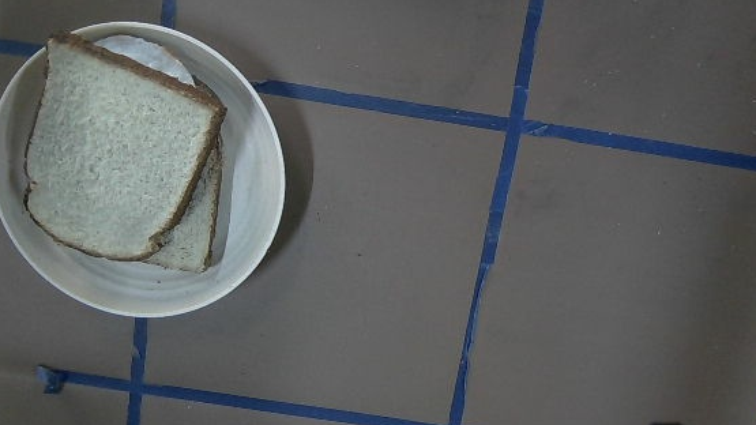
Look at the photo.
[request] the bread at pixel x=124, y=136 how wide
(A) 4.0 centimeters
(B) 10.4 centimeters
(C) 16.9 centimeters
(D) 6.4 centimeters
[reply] B
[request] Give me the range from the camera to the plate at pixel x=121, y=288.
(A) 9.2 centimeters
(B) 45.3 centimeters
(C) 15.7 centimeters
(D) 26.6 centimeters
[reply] B
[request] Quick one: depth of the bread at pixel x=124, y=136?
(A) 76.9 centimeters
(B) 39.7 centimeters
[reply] B
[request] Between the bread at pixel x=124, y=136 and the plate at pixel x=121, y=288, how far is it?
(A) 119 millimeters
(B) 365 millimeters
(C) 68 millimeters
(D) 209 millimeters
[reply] A
